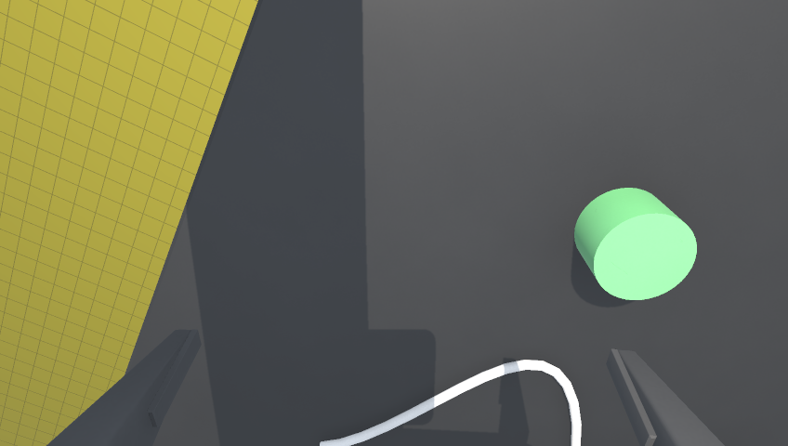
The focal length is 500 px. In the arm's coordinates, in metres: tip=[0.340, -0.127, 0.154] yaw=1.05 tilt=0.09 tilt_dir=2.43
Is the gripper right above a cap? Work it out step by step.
Cap: pixel (635, 243)
Spot straight below the gripper: (404, 177)
Error right in the picture ≈ 0.089 m
Error up in the picture ≈ -0.015 m
Picture right, in the arm's axes = (cos(yaw), sin(yaw)) = (cos(1.05), sin(1.05)) = (0.498, 0.867)
Picture up, in the arm's axes = (-sin(yaw), cos(yaw)) = (-0.867, 0.498)
Move = error right × picture right + error up × picture up = 0.089 × (0.498, 0.867) + (-0.015) × (-0.867, 0.498) = (0.057, 0.070) m
Target = tip + move = (0.340, -0.127) + (0.057, 0.070) = (0.397, -0.057) m
Length of the move = √(0.057² + 0.070²) = 0.090 m
Lined up (within 0.02 m)? 0.090 ≥ 0.02, so no
